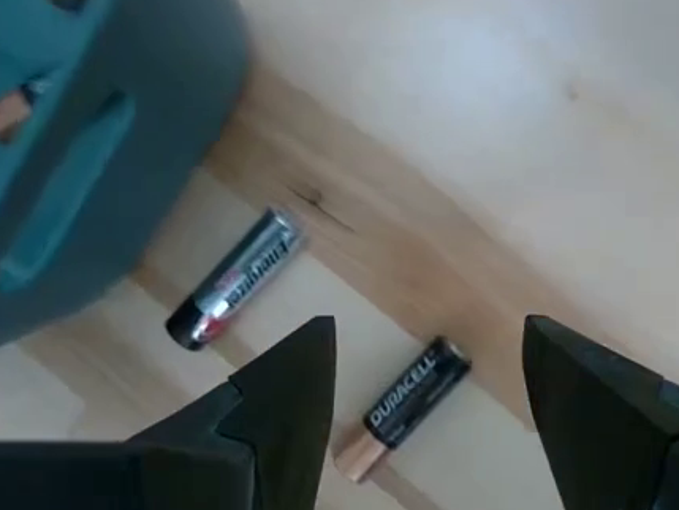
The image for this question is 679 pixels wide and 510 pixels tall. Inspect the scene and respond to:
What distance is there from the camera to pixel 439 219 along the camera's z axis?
0.15 metres

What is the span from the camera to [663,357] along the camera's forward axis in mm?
139

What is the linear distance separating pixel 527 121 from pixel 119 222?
0.378ft

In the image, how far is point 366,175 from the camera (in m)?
0.15

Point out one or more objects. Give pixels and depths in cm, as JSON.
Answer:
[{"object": "black copper-tipped battery", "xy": [398, 404], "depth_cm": 14.7}, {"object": "silver-and-black battery", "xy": [230, 277], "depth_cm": 15.9}]

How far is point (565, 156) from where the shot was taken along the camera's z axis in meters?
0.14

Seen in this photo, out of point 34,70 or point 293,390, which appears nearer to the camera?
point 293,390

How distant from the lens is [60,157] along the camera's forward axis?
3.83 inches

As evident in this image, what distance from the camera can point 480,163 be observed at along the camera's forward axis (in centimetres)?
14.7

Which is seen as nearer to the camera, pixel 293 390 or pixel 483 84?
pixel 293 390

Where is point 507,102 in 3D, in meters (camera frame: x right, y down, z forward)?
(0.049, -0.044, 0.144)

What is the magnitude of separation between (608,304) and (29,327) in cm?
15.2

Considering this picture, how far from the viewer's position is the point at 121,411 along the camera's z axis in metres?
0.18

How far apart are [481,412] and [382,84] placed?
0.336ft

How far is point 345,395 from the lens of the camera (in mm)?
159

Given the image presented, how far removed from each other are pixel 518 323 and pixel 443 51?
0.272ft

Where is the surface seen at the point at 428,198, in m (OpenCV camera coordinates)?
(0.027, -0.017, 0.150)
